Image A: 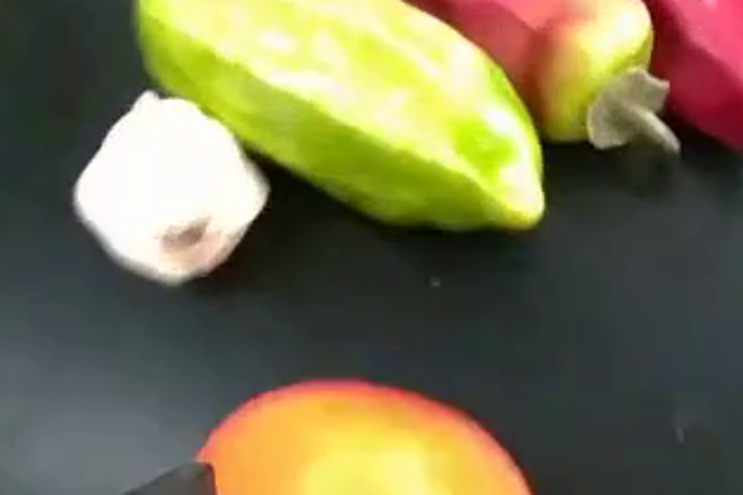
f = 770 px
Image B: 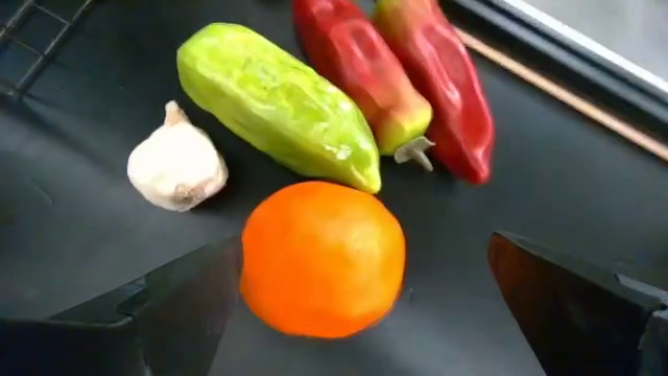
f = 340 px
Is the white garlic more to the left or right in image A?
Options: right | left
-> left
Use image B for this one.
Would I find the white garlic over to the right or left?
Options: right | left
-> left
